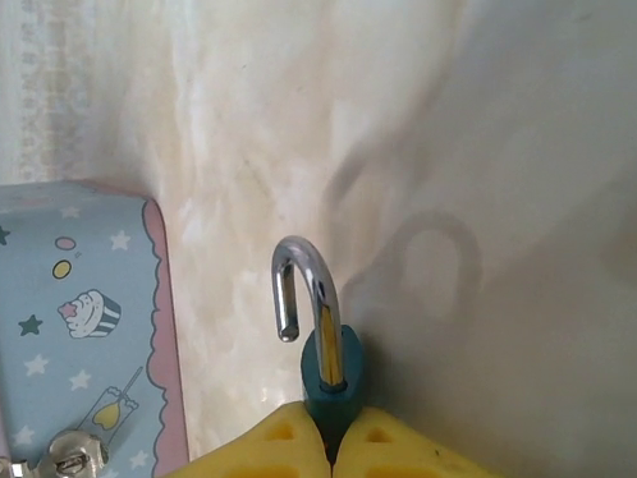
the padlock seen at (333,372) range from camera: 9 cm
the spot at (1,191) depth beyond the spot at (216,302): 6 cm
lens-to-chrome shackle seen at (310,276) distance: 9 cm
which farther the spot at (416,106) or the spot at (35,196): the spot at (35,196)
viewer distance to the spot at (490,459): 8 cm
